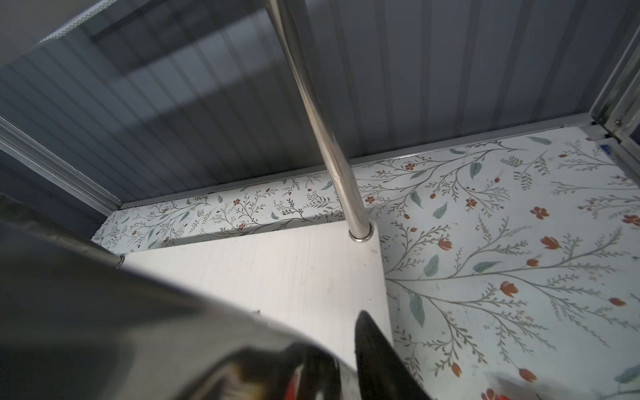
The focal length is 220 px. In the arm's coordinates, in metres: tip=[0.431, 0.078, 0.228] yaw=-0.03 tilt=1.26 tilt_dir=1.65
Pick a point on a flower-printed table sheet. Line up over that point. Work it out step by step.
Flower-printed table sheet: at (510, 220)
Going straight down, the gripper lands at: (372, 386)
Gap right in the image ≈ 0.209 m
Gap up in the image ≈ 0.148 m
Image right, in the arm's axes = (cos(yaw), sin(yaw)) = (cos(-0.03), sin(-0.03)) = (1.000, -0.030)
Image up, in the arm's axes = (-sin(yaw), cos(yaw)) = (0.030, 1.000)
Move = gap right * image right + gap up * image up = 0.209 * (1.000, -0.030) + 0.148 * (0.030, 1.000) = (0.213, 0.142) m
Goal = tip + move = (0.431, 0.078) + (0.213, 0.142) = (0.644, 0.220) m
Distance to move = sqrt(0.213^2 + 0.142^2) = 0.256 m
Lined up to begin with (within 0.02 m)? 0.256 >= 0.02, so no
